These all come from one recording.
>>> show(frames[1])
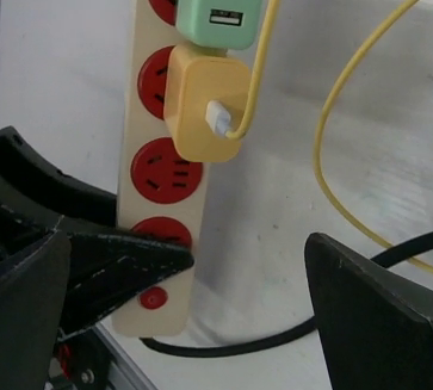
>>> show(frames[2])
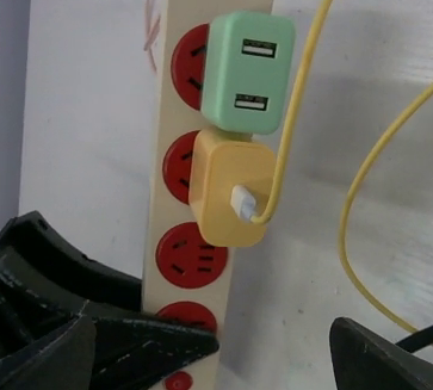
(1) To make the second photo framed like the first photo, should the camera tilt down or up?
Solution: down
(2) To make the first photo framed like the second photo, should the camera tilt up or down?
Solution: up
